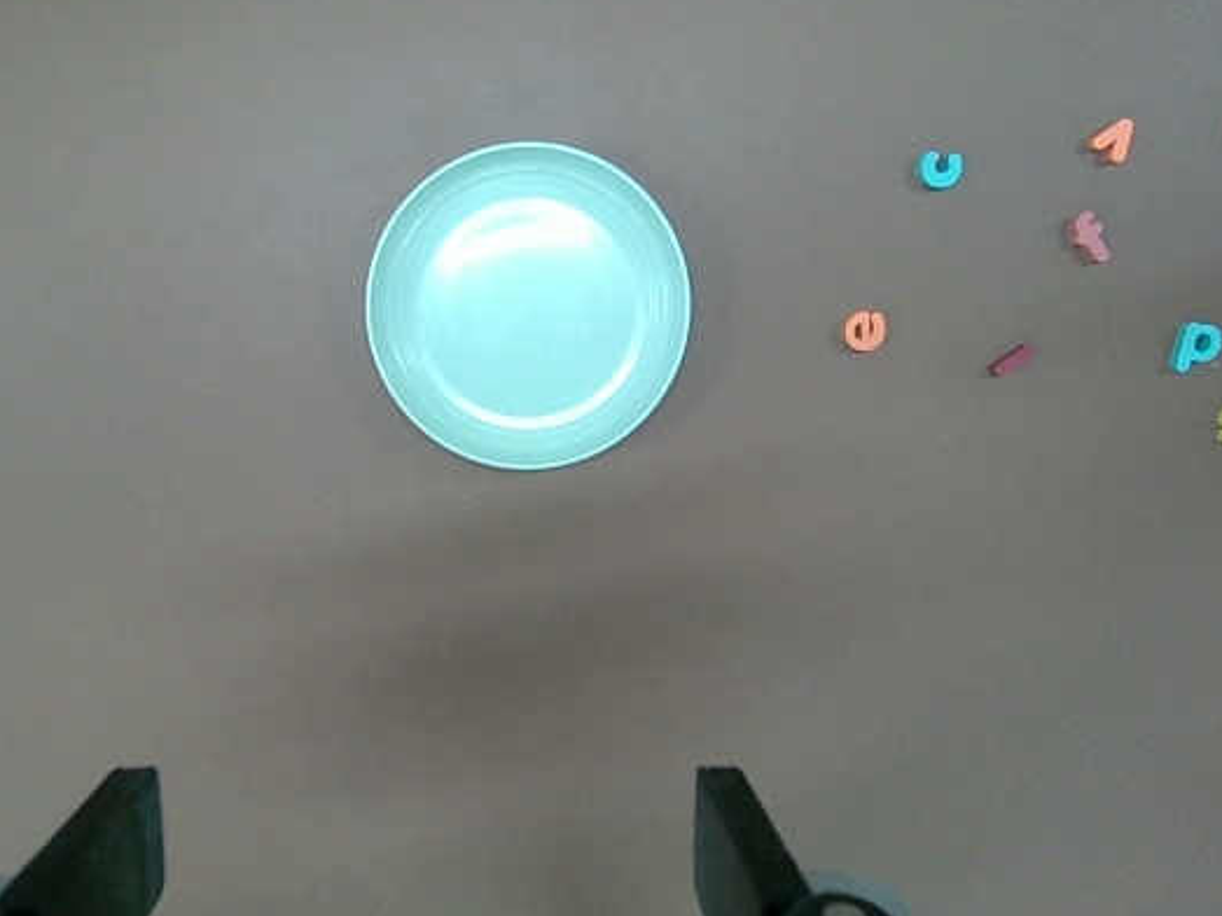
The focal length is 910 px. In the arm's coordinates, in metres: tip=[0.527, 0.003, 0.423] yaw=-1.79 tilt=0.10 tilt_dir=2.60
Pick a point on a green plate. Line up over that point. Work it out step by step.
Green plate: at (531, 276)
Spot straight below the gripper: (492, 426)
Gap right in the image ≈ 0.027 m
Gap up in the image ≈ 0.092 m
Image right, in the arm's axes = (cos(yaw), sin(yaw)) = (cos(-1.79), sin(-1.79)) = (-0.217, -0.976)
Image up, in the arm's axes = (-sin(yaw), cos(yaw)) = (0.976, -0.217)
Move = gap right × image right + gap up × image up = 0.027 × (-0.217, -0.976) + 0.092 × (0.976, -0.217) = (0.084, -0.046) m
Goal = tip + move = (0.527, 0.003) + (0.084, -0.046) = (0.611, -0.043) m
Length of the move = √(0.084² + (-0.046)²) = 0.096 m
Already lined up (within 0.02 m)? 0.096 ≥ 0.02, so no
